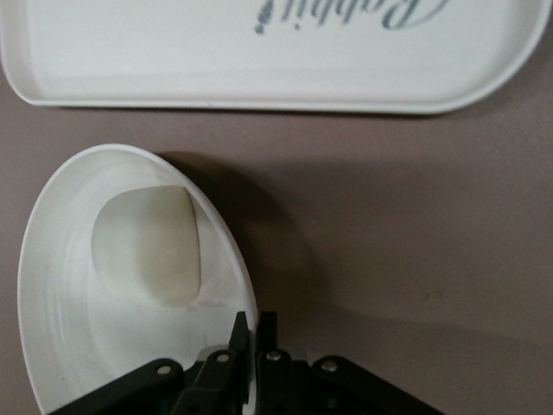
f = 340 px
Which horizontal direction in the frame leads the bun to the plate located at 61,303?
left
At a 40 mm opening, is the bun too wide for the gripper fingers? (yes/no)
yes
